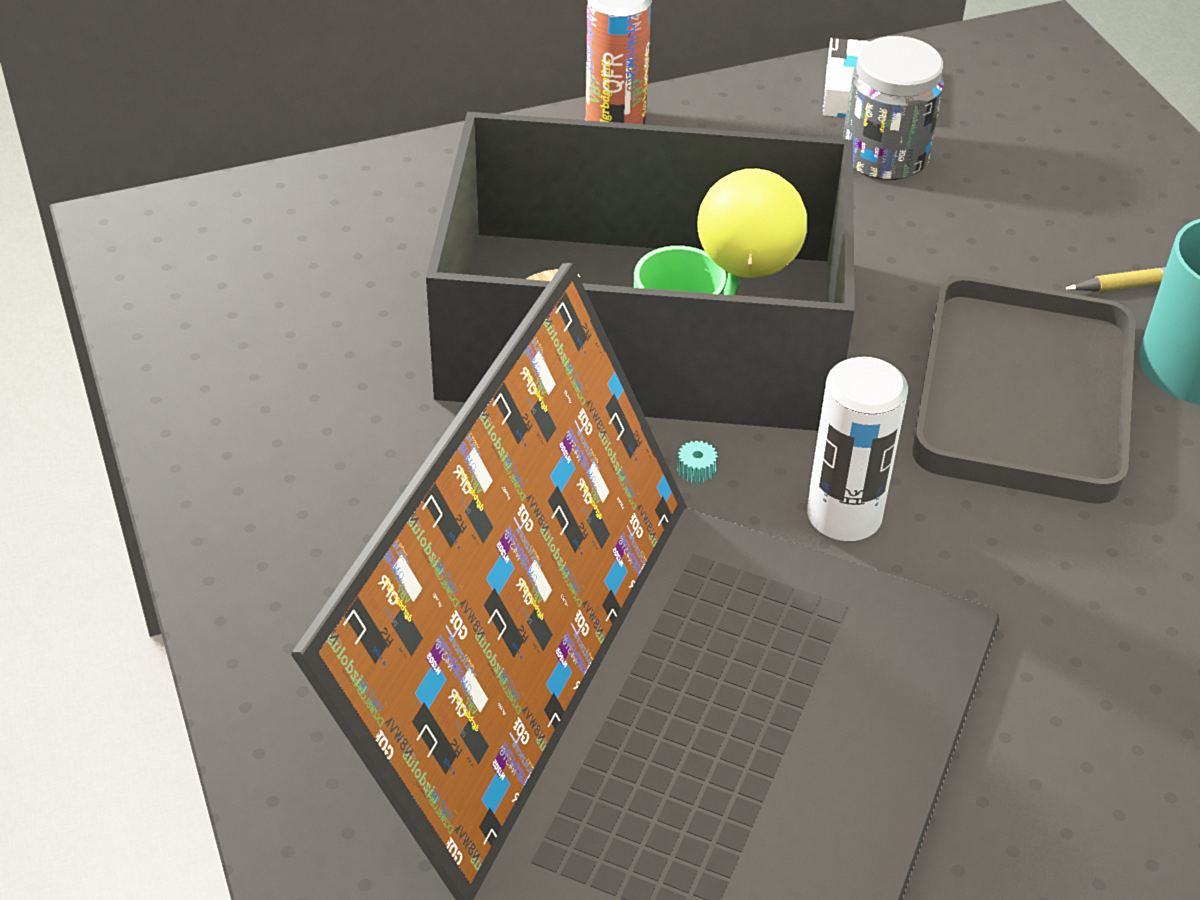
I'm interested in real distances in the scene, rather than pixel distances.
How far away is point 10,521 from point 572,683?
1395 mm

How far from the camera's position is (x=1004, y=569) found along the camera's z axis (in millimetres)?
1231

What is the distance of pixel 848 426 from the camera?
3.817 ft

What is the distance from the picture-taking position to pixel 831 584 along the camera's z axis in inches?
47.37

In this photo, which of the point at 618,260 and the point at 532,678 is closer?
the point at 532,678

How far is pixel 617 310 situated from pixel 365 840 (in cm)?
41.0

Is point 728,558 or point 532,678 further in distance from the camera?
point 728,558

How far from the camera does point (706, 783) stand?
109.1cm

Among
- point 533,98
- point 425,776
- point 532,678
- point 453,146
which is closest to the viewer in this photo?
point 425,776

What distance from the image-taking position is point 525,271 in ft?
4.715

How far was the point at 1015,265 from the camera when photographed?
57.46 inches

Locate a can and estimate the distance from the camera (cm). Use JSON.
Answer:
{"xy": [856, 448], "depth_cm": 117.4}

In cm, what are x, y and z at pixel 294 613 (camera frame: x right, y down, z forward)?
(-20.4, 10.9, 119.2)

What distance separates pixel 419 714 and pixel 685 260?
47.5 centimetres

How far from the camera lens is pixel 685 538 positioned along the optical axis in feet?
4.033

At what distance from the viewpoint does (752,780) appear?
3.582ft

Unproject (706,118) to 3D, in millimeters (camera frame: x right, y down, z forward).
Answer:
(95, -296, 1593)

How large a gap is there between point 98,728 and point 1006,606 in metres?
1.246

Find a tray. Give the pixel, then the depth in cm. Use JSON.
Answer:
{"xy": [1028, 390], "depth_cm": 135.2}
